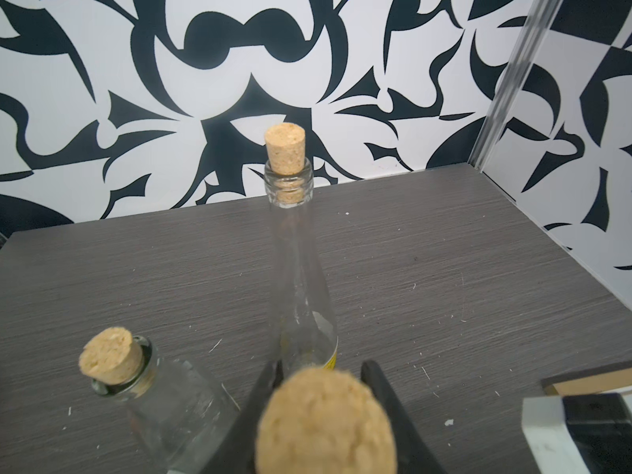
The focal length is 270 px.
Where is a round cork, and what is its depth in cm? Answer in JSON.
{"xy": [110, 361], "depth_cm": 12.9}
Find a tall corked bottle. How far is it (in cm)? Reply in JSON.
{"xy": [303, 318], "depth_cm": 22.7}
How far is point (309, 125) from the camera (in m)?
0.594
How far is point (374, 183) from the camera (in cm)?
69.1
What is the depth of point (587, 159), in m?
0.521
